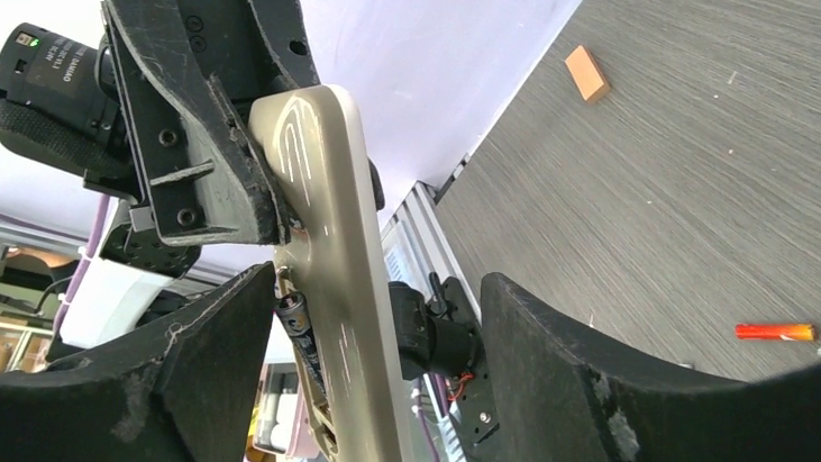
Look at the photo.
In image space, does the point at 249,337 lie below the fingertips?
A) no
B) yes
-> B
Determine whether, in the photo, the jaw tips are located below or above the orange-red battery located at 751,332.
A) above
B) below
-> A
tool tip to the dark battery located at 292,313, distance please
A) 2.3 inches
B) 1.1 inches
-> B
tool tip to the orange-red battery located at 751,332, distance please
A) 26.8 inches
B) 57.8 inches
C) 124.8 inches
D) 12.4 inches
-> D
